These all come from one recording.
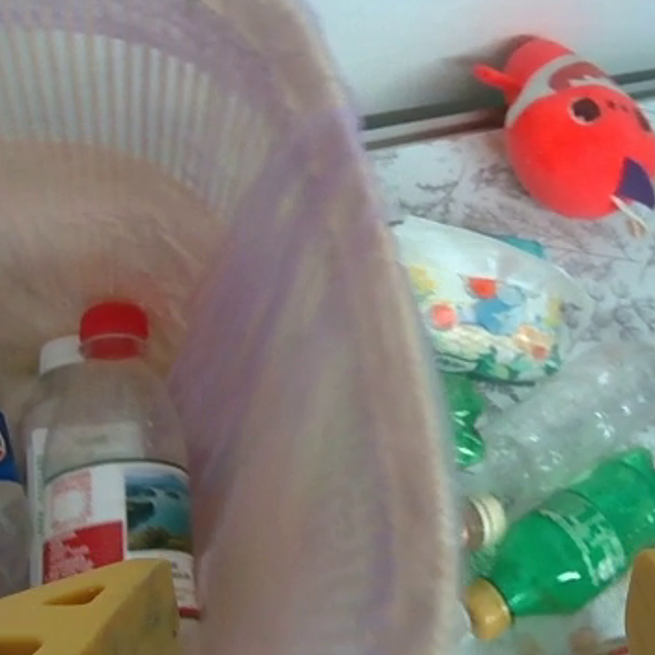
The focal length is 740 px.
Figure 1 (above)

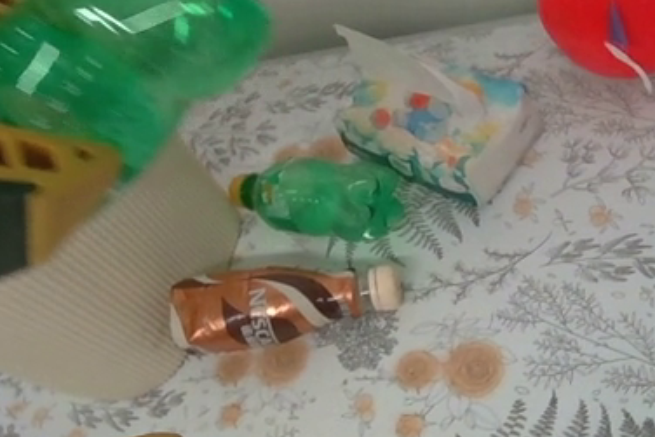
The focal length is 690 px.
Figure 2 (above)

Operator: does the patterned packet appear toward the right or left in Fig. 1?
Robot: right
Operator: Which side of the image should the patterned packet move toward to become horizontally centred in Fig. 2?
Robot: left
